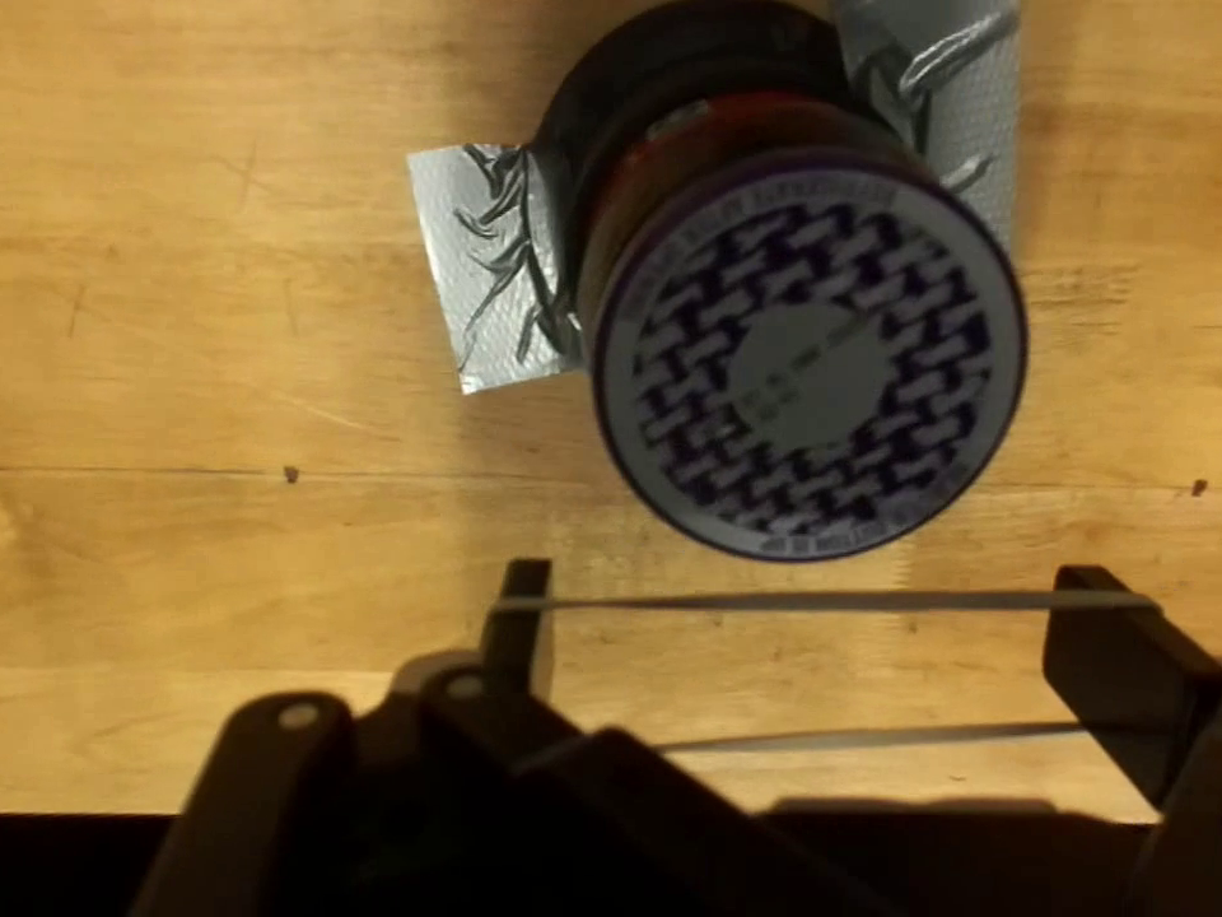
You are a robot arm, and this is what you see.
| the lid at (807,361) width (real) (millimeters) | 64 |
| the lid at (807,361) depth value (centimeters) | 13.8 |
